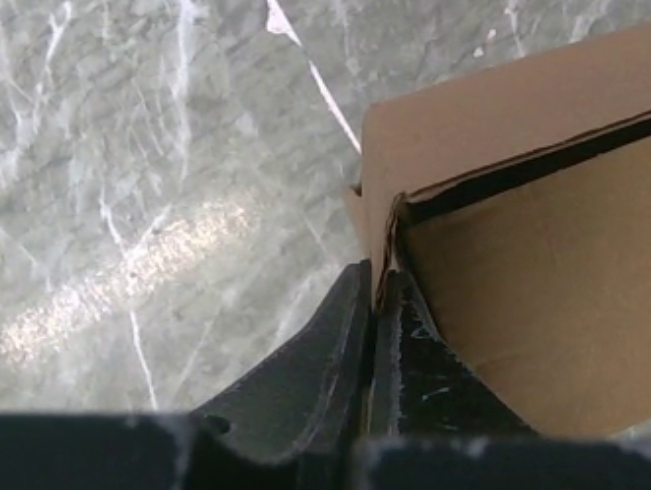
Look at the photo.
The camera sees the surface at x=451, y=422 at a depth of 7.8 centimetres.
The distance separating the surface at x=380, y=398 and the surface at x=445, y=61 is roughly 27.5 centimetres.
Relative to the camera, the surface at x=445, y=61 sits at a depth of 34.0 centimetres.
The surface at x=437, y=359 and the surface at x=451, y=422 are 1.9 centimetres apart.
